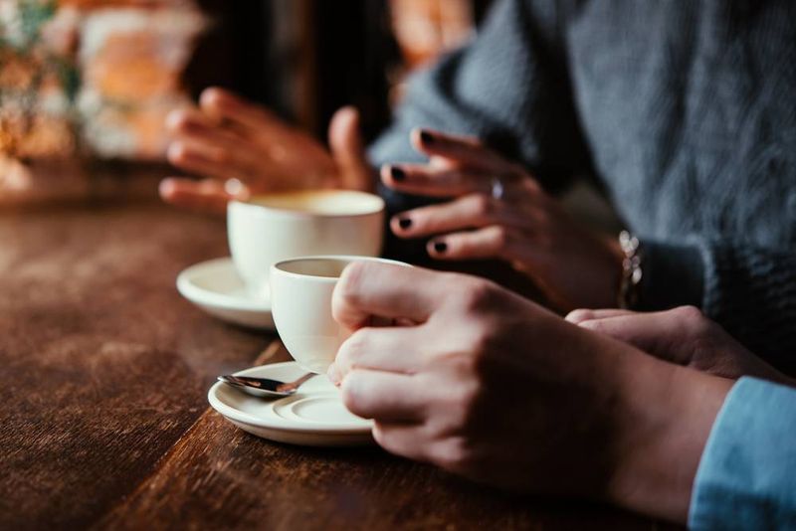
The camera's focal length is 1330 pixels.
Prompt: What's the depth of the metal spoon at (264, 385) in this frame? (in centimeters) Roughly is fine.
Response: 68 cm

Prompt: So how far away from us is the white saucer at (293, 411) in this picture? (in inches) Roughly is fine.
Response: 26 in

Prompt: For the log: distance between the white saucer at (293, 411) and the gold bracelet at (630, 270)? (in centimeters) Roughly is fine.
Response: 32 cm

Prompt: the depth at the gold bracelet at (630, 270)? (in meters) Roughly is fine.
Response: 0.90 m

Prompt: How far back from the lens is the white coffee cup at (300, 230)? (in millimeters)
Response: 821 mm

